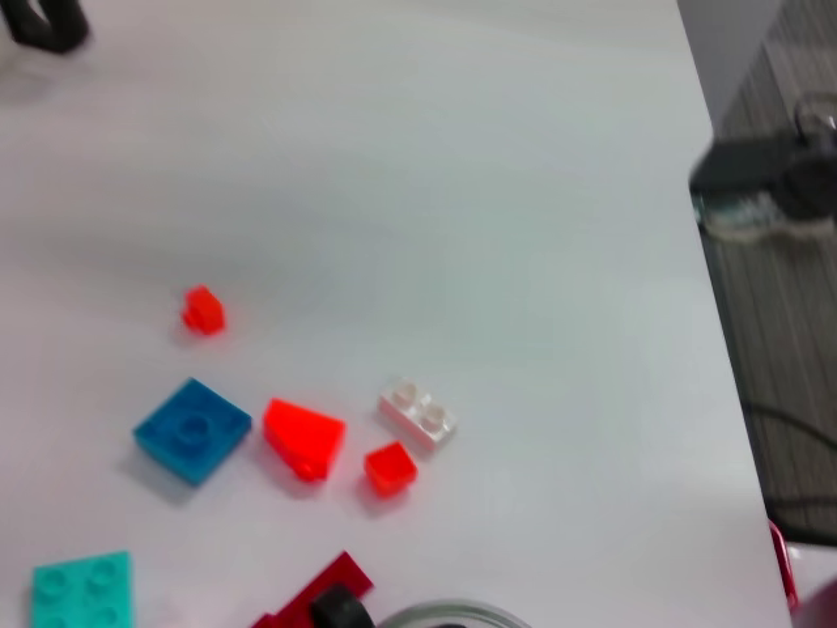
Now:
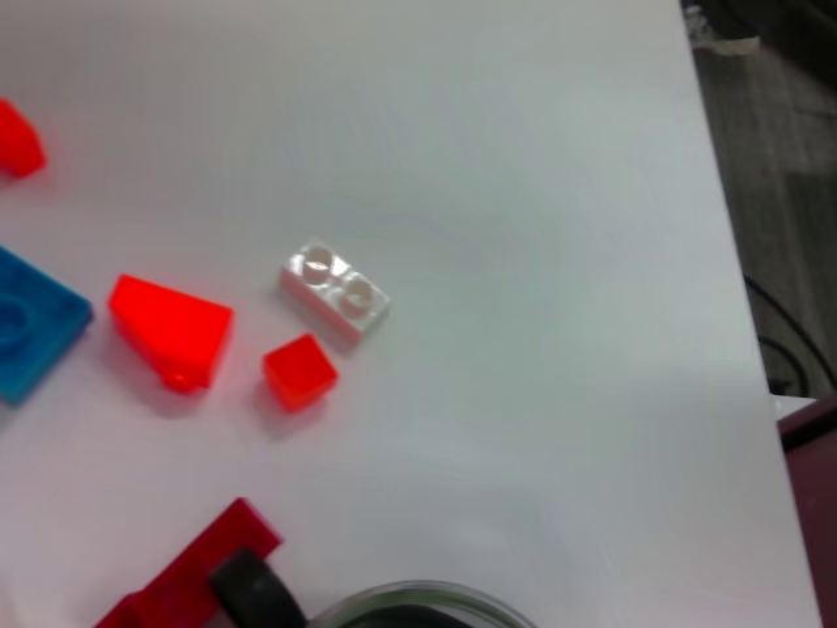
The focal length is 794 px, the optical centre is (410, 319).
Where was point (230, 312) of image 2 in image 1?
[343, 425]
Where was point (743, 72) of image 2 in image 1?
[819, 252]
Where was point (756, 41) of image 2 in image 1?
[830, 224]
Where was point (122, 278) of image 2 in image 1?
[273, 400]
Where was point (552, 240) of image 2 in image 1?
[583, 380]
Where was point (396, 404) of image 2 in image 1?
[461, 497]
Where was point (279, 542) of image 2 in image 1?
[369, 585]
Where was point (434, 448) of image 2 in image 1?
[489, 530]
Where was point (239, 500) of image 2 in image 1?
[344, 553]
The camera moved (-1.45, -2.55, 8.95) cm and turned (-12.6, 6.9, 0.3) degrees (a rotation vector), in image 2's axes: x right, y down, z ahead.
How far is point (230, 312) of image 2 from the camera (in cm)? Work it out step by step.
Match in image 1: (343, 425)
Lens distortion: small
Corrected for the turn = (343, 425) rotated by (12.6, -6.9, -0.3) degrees = (246, 250)
Disparity in y = 250 - 312 = -62 px
Pixels from centre = 250 - 319 = -69 px
Depth = (focal length * move down - pixels from centre * move ahead) / disparity = (794 * (-2.55) - (-69) * 8.95) / (-62) = (-2024.7 - (-617.55)) / (-62) = -1407.15 / (-62) = 22.7 cm
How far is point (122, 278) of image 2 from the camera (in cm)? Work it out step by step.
Match in image 1: (273, 400)
Lens distortion: small
Corrected for the turn = (273, 400) rotated by (12.6, -6.9, -0.3) degrees = (171, 225)
Disparity in y = 225 - 278 = -53 px
Pixels from centre = 225 - 319 = -94 px
Depth = (focal length * move down - pixels from centre * move ahead) / disparity = (794 * (-2.55) - (-94) * 8.95) / (-53) = (-2024.7 - (-841.3)) / (-53) = -1183.4 / (-53) = 22.3 cm
